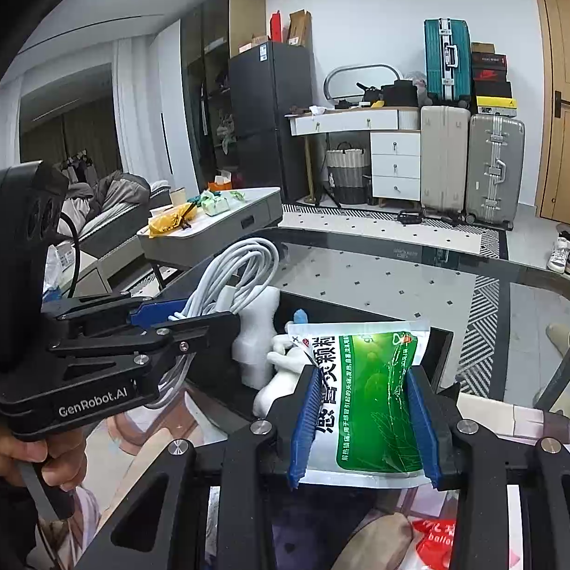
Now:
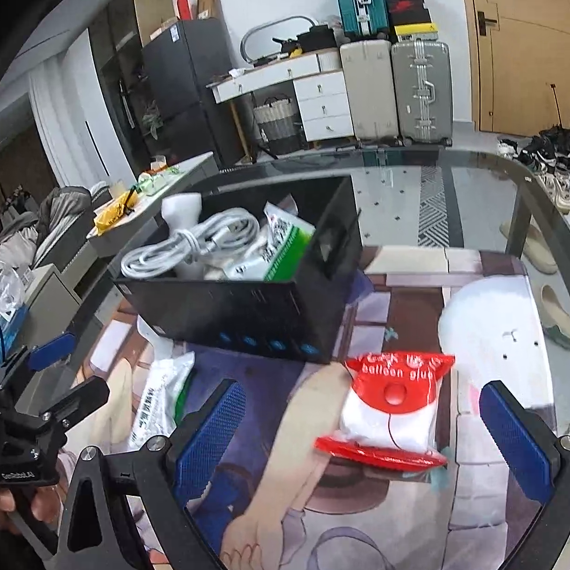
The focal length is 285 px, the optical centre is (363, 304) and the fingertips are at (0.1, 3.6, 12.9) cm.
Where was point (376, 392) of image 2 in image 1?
[437, 557]
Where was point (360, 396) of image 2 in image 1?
[422, 559]
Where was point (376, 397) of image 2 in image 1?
[436, 561]
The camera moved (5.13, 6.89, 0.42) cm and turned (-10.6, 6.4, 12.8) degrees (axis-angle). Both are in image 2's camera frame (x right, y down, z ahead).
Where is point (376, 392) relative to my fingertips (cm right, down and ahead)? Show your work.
Same point in image 1: (437, 557)
Lens distortion: too large to triangulate
Depth ≈ 13.9 cm
Right of the camera = (x − centre x) × depth / focal length = (376 − 363) × 13.9 / 285 = 0.6 cm
Down from the camera = (y − centre y) × depth / focal length = (392 − 304) × 13.9 / 285 = 4.3 cm
Offset = (right, down, depth) − fingertips = (0.6, 4.3, 13.9) − (0.1, 3.6, 12.9) = (0.5, 0.7, 1.0) cm
If I closed now, would that point be between the fingertips? maybe
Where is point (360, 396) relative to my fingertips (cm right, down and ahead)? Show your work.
Same point in image 1: (422, 559)
Lens distortion: too large to triangulate
Depth ≈ 13.9 cm
Right of the camera ≈ -0.2 cm
Down from the camera ≈ 4.7 cm
Offset = (right, down, depth) − fingertips = (-0.2, 4.7, 13.9) − (0.1, 3.6, 12.9) = (-0.3, 1.1, 1.0) cm
If I closed now, would that point be between the fingertips? maybe
